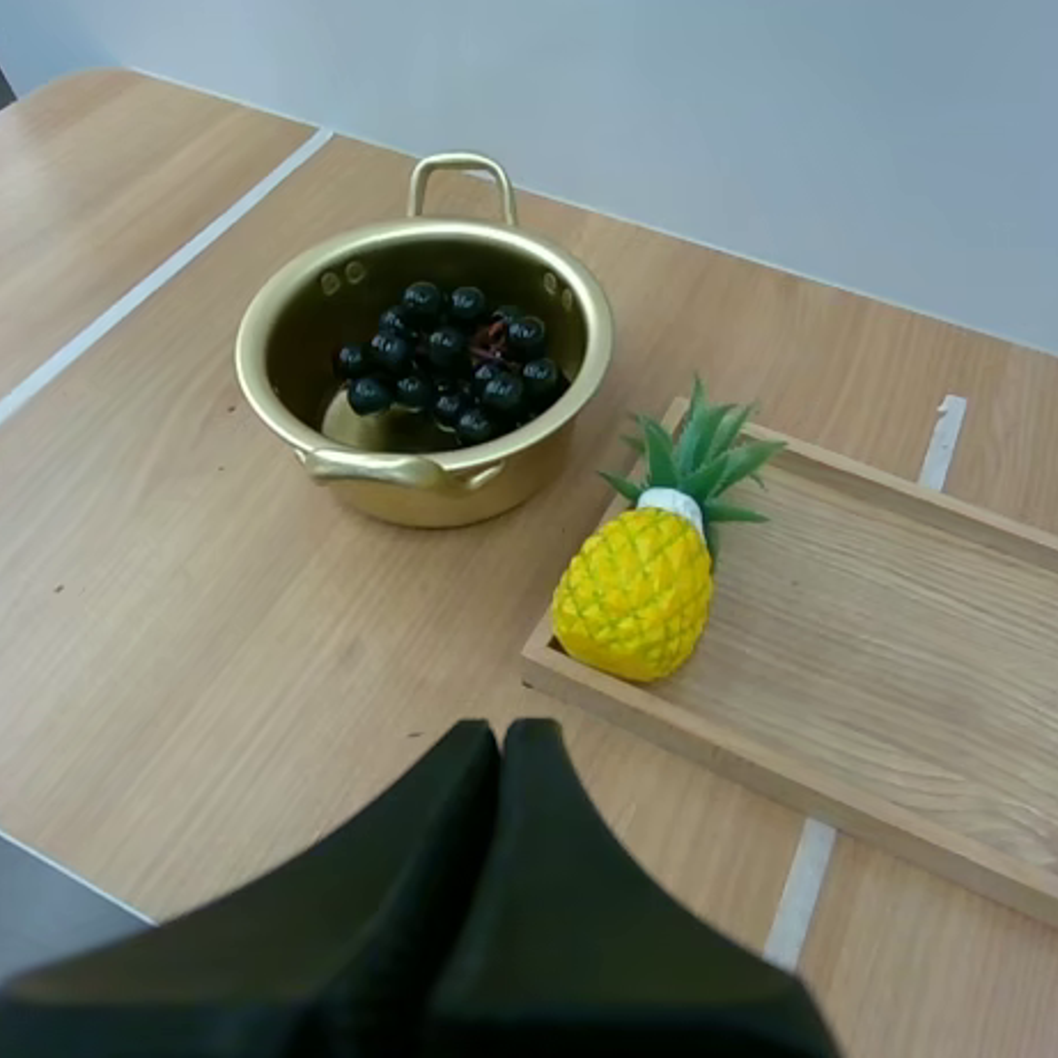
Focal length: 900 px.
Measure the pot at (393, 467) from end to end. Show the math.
Real span ≈ 16.1 cm
Opposite edges: (335, 238), (541, 485)
Span in pixels = √((541 - 335)² + (485 - 238)²) = 322 px
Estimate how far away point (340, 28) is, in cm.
55.1
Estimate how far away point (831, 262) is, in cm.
52.4
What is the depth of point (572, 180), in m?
0.56
